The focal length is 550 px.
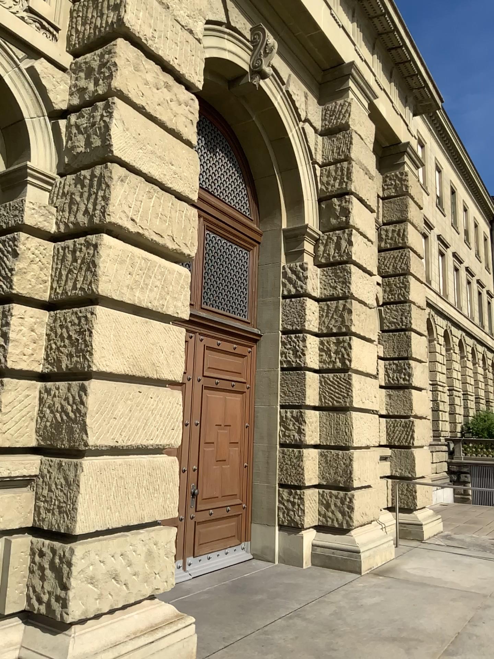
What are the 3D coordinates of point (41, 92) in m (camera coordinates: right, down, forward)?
(-1.53, -1.71, 4.09)

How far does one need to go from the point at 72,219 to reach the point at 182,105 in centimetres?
145

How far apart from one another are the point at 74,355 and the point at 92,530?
1.15 metres

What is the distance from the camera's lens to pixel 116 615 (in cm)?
356

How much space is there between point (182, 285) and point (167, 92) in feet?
5.18

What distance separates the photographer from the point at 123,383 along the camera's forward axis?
12.6ft

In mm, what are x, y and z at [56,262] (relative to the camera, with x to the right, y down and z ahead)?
(-1343, -424, 3889)

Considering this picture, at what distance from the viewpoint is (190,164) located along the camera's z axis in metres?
4.61

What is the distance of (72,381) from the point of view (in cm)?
371

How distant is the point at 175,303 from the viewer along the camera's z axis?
428cm

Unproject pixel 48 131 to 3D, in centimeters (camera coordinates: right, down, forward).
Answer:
(-148, -143, 411)

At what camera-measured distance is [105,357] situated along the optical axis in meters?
3.74

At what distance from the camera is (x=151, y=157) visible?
4160 millimetres

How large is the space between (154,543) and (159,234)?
7.36 feet

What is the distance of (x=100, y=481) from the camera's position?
361 cm

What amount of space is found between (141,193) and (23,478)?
2.14 m

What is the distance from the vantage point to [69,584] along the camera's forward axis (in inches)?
131
